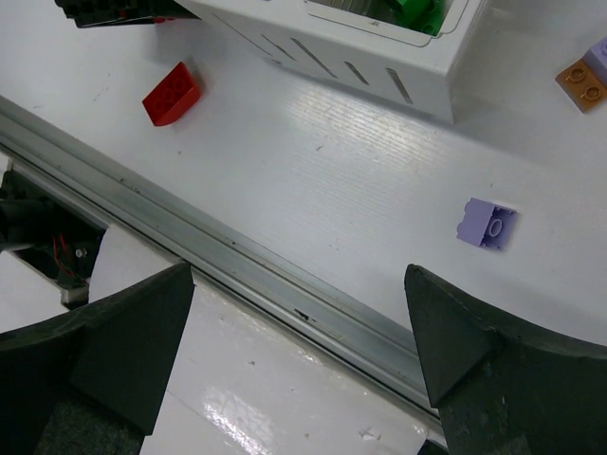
1. Tell me how much farther the gripper must advance to line up with the lego at pixel x=487, y=223.
Approx. 0.084 metres
2. I need to center on the lego at pixel x=487, y=223. Shift left or right?
Right
